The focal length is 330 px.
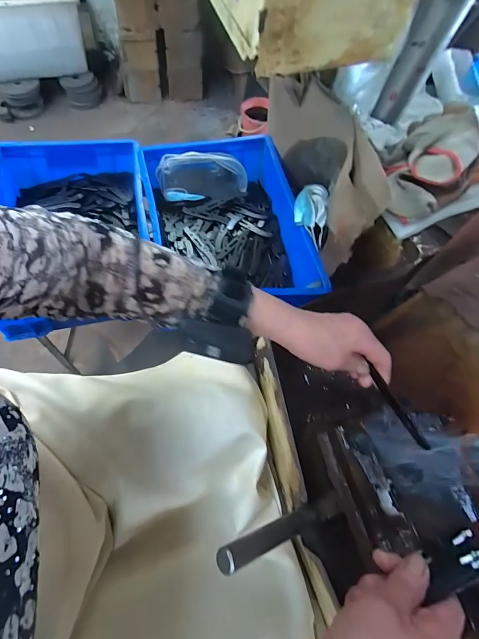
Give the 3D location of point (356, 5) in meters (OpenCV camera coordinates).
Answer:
(0.127, -0.347, 0.358)

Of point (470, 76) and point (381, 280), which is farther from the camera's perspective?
point (470, 76)

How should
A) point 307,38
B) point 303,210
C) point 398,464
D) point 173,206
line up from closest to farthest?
1. point 307,38
2. point 398,464
3. point 303,210
4. point 173,206

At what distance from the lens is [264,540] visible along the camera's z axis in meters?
0.323

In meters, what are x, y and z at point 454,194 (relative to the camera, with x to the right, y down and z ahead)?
(0.299, -0.179, 0.493)

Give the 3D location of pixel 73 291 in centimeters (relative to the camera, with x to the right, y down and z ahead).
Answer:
(-14.3, -2.5, 26.8)

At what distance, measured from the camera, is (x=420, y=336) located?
1.600ft

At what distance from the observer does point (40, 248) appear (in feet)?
0.725

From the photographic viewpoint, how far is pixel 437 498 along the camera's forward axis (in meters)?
0.543

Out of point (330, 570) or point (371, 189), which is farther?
point (371, 189)

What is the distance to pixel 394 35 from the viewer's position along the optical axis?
1.327 feet

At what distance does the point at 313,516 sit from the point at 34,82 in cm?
233.2

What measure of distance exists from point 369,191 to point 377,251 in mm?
132

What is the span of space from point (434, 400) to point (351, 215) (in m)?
0.286

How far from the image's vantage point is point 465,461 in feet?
1.484

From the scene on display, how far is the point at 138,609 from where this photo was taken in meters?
0.355

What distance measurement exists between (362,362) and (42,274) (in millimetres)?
331

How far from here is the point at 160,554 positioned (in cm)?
39.8

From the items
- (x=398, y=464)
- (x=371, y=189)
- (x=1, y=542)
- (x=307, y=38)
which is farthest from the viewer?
(x=398, y=464)

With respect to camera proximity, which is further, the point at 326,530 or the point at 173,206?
the point at 173,206

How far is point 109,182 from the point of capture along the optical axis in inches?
29.93

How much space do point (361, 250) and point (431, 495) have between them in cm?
38.3

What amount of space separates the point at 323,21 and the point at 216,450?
50.6 centimetres
